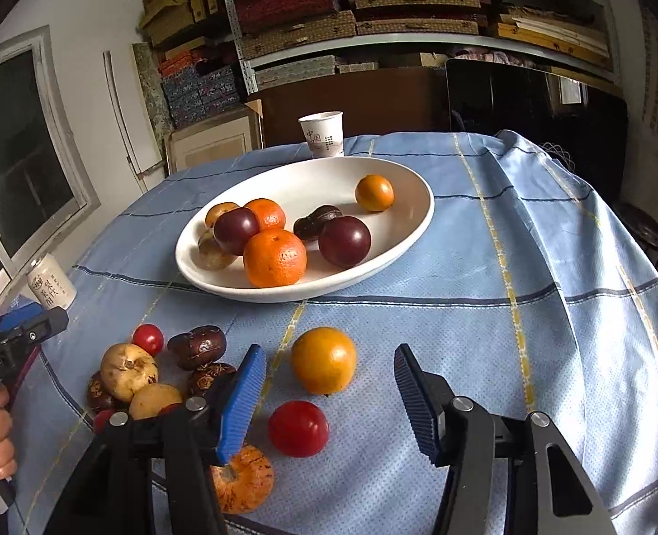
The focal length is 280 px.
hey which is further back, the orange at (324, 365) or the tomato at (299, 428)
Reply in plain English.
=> Comparing how far the orange at (324, 365) and the tomato at (299, 428) are from the camera, the farther is the orange.
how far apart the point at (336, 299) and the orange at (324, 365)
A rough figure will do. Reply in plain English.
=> The segment joining the point at (336, 299) and the orange at (324, 365) has a length of 0.08 meters.
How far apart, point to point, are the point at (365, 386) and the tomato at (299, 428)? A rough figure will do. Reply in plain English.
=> A string stretched from the point at (365, 386) to the tomato at (299, 428) would measure 0.05 meters.
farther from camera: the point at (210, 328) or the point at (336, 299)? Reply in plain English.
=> Seen from the camera, of the point at (210, 328) and the point at (336, 299) the further one is the point at (336, 299).
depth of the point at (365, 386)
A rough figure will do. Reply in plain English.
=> As far as I can tell, the point at (365, 386) is 0.15 meters from the camera.
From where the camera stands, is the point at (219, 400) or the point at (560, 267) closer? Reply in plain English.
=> Between the point at (219, 400) and the point at (560, 267), the lens is nearest to the point at (219, 400).
